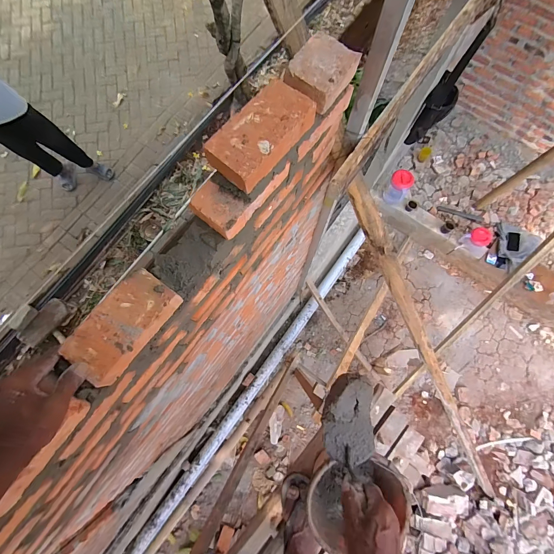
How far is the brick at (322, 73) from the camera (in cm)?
46.4
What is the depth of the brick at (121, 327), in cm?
42.5
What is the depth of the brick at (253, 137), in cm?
43.2
